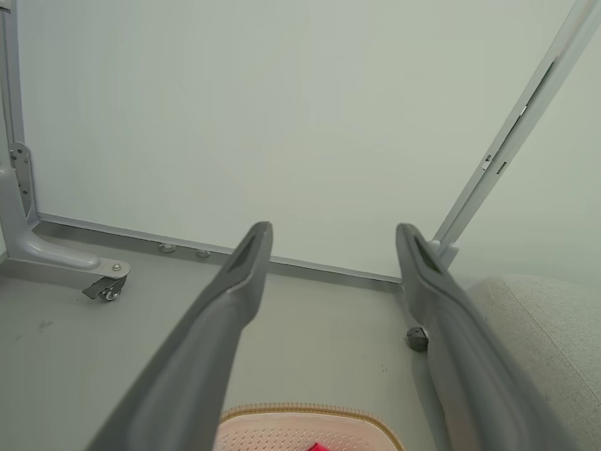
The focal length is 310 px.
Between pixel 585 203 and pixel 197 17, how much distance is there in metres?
1.06

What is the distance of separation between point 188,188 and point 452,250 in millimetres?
706

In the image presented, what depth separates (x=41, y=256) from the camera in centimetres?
59.1

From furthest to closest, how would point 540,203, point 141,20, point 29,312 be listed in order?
1. point 540,203
2. point 29,312
3. point 141,20

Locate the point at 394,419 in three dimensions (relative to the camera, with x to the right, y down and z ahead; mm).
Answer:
(192, 396, 617)

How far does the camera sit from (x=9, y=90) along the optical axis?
53.3 centimetres

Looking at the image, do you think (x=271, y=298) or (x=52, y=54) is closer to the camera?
(x=52, y=54)

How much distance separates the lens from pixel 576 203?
788 millimetres

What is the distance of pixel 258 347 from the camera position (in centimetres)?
66.9

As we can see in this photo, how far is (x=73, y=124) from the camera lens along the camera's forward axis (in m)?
0.59

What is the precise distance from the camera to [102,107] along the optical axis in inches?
22.76

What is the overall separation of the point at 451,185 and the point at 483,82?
0.24m

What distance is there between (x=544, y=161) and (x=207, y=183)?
815mm

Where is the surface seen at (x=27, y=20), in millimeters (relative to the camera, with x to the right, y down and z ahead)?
(-442, -331, 490)

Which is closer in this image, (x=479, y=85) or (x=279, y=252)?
(x=479, y=85)

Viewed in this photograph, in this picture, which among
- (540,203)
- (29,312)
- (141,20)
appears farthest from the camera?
(540,203)

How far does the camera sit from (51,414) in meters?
0.48

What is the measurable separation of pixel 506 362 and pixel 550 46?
2.615ft

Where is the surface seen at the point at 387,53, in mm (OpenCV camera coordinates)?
(166, -327, 557)

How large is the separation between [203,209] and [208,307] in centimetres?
67.4

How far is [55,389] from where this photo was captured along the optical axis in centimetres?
50.8

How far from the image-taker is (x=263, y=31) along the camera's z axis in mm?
525

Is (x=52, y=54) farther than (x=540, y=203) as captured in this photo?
No
